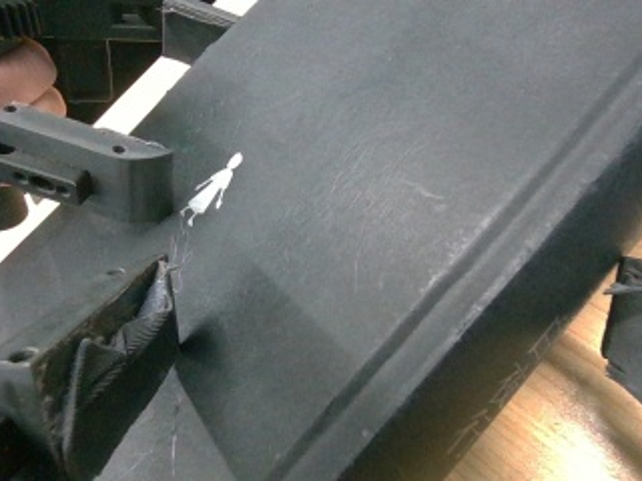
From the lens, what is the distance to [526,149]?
0.07 metres

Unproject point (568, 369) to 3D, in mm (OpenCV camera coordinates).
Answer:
(70, 36, 117)

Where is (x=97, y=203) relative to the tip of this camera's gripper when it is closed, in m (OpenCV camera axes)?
(-0.072, -0.016, 0.002)

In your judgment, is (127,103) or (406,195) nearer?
(406,195)

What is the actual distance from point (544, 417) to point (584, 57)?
0.302ft

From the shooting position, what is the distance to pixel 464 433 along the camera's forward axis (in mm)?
71

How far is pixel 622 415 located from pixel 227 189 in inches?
4.57

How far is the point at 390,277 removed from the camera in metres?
0.07

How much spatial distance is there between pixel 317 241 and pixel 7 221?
0.592 ft

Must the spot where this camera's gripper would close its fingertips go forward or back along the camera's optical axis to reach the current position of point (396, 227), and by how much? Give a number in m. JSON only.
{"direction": "back", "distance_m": 0.032}

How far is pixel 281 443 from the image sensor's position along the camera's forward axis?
2.74 inches

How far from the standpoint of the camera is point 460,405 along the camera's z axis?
67 millimetres

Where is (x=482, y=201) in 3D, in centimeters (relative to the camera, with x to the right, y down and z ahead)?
(2.8, -0.7, 7.3)

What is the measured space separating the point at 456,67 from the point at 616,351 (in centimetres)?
6.6

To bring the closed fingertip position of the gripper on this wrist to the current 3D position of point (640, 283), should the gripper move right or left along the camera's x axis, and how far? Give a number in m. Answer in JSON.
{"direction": "right", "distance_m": 0.038}

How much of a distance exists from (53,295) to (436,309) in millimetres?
108

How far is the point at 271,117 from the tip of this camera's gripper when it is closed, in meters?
0.05

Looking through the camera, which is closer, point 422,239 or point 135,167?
point 422,239

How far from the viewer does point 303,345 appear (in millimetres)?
76

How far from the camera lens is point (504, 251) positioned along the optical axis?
0.219 feet

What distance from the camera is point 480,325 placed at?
6.3 cm

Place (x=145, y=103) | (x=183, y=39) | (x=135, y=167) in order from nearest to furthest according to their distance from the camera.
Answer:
(x=135, y=167) → (x=183, y=39) → (x=145, y=103)

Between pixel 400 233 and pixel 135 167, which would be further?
pixel 135 167

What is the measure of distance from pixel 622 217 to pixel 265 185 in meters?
0.07

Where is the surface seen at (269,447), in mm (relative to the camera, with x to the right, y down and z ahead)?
(-8, 34, 71)

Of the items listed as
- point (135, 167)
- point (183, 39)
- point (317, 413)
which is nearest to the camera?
point (317, 413)

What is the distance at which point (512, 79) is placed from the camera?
0.08 metres
